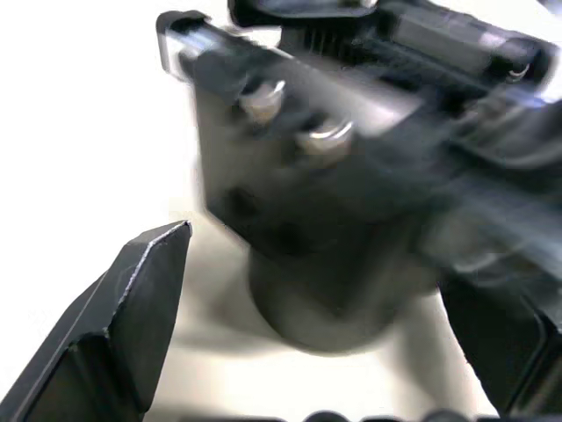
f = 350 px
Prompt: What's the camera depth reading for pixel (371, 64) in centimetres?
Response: 6.4 cm

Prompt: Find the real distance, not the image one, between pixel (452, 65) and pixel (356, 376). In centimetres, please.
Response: 7.6 cm

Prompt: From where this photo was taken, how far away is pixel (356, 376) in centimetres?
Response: 9.0 cm

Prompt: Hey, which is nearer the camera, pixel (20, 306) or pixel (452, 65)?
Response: pixel (452, 65)

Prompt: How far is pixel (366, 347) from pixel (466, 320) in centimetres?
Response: 2.7 cm

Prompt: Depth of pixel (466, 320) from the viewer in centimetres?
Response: 7.9 cm

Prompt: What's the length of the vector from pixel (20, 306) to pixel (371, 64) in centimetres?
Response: 10.7 cm

